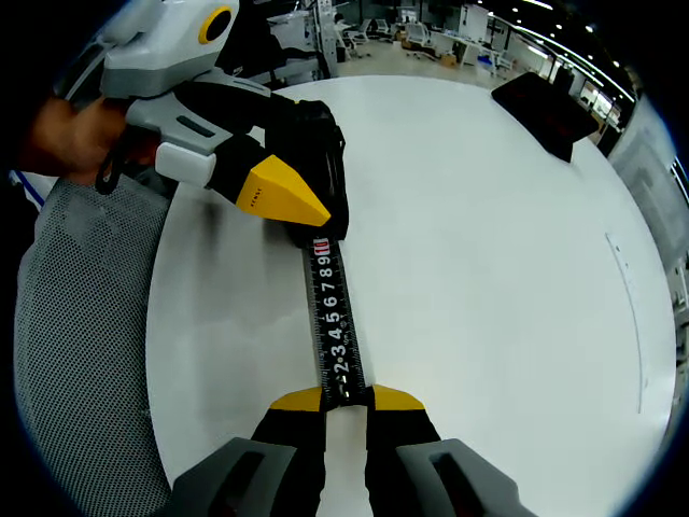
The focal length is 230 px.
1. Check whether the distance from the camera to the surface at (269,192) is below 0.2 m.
yes
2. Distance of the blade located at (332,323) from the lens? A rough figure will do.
Depth: 0.12 m.
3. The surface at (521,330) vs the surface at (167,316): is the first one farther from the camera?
no
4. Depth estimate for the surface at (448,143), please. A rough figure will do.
0.21 m, roughly.
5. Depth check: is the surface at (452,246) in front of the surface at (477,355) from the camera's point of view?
no
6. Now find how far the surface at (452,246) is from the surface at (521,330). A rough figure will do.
Around 0.09 m.
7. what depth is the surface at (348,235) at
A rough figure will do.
Its depth is about 0.17 m.
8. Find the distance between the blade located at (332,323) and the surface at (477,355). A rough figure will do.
The distance is about 0.10 m.
